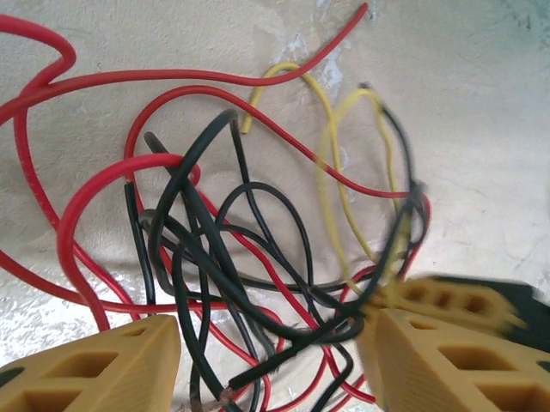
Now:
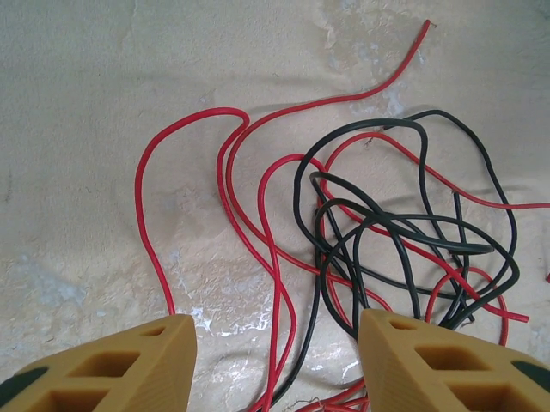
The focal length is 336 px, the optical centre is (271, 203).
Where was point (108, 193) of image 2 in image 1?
out of view
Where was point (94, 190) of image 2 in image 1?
out of view
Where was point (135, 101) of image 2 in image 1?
out of view
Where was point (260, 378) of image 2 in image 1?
out of view
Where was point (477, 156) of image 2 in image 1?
[406, 151]
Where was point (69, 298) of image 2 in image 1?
out of view
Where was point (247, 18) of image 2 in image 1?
out of view
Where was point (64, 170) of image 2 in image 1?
out of view
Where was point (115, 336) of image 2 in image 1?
on the gripper
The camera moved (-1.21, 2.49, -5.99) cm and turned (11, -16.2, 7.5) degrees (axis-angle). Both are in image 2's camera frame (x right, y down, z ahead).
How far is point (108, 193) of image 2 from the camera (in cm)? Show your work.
Match in image 1: out of view, so can't triangulate
Depth by eye ≈ 16.9 cm
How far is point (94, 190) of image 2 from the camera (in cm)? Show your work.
Match in image 1: out of view, so can't triangulate
Depth by eye ≈ 16.8 cm
